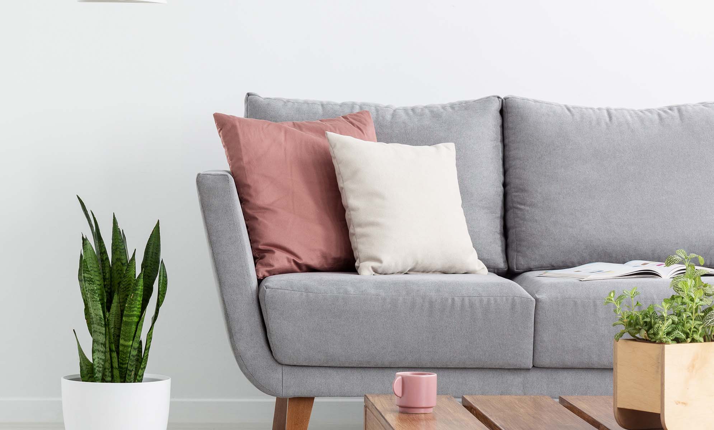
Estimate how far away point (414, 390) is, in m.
3.77
